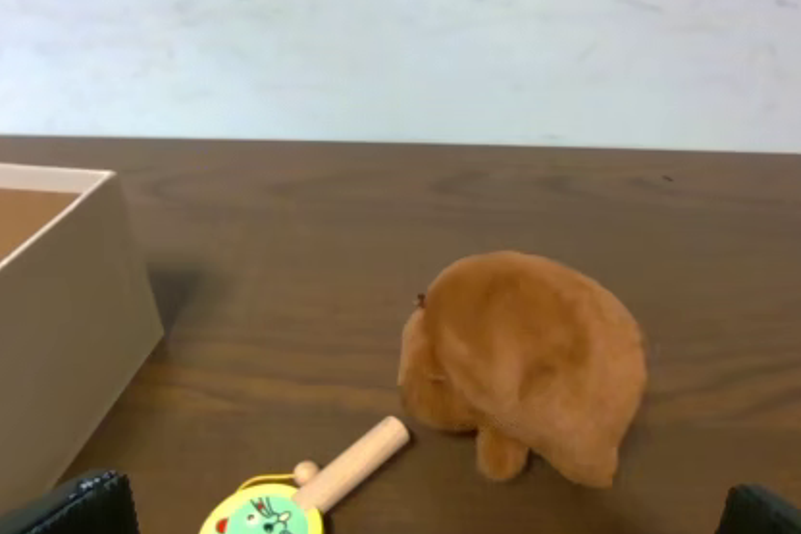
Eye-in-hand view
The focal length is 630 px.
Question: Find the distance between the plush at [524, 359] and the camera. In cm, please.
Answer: 24.5 cm

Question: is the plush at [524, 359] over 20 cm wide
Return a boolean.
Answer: False

